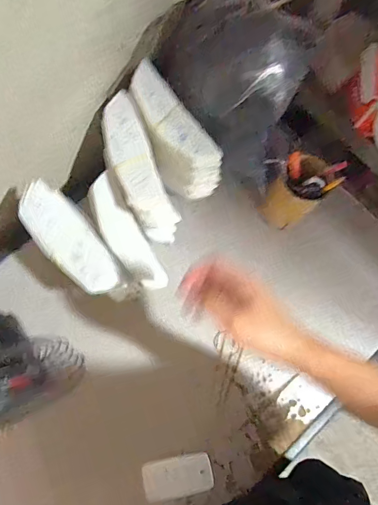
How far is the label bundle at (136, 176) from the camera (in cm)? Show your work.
Edges: (110, 99), (169, 243)
Physical span ~ 23.6 cm
Span in the image = sqrt((169 - 110)**2 + (243 - 99)**2) = 156 px
Focal length ~ 390 px
Depth = focal length * physical span / span in the image = 390 * 23.6 / 156 = 59.0 cm
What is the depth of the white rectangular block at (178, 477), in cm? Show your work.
Edges: (142, 485), (212, 469)
Physical span ~ 10.9 cm
Span in the image = sqrt((212 - 142)**2 + (485 - 469)**2) = 72 px
Depth = focal length * physical span / span in the image = 390 * 10.9 / 72 = 59.0 cm
